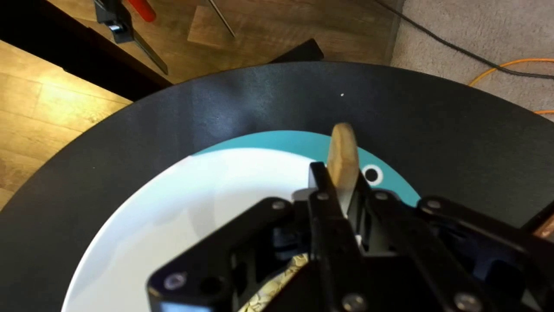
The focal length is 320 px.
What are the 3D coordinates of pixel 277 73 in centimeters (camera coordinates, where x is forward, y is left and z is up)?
(40.8, 0.2, 10.8)

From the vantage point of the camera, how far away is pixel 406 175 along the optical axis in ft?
1.23

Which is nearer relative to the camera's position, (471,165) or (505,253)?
(505,253)

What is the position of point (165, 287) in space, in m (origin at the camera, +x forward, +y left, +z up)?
(0.083, 0.030, -0.034)

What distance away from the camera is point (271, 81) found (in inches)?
16.06

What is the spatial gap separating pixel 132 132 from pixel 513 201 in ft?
1.54

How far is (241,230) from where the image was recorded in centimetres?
10.6

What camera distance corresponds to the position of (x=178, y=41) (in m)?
1.27

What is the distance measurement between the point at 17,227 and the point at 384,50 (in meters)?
1.14

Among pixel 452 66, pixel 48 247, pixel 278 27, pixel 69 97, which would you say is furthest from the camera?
pixel 69 97

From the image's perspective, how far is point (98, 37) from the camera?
1.891 ft

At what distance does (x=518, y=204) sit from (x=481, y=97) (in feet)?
0.42

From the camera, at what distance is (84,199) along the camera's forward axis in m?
0.42

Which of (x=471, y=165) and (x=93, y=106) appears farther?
(x=93, y=106)

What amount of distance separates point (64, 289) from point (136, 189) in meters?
0.16

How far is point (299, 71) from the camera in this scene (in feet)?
1.33

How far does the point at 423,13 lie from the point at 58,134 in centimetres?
149.0

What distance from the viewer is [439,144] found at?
373 mm

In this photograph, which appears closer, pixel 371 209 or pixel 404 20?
pixel 371 209

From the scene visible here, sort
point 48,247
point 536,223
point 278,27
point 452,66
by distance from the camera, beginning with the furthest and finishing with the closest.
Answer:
point 278,27 > point 452,66 > point 48,247 > point 536,223

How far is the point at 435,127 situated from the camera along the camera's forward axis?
0.38 meters

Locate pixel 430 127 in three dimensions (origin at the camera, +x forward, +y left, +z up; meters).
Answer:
(0.376, -0.179, 0.035)

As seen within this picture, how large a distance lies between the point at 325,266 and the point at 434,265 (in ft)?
0.09
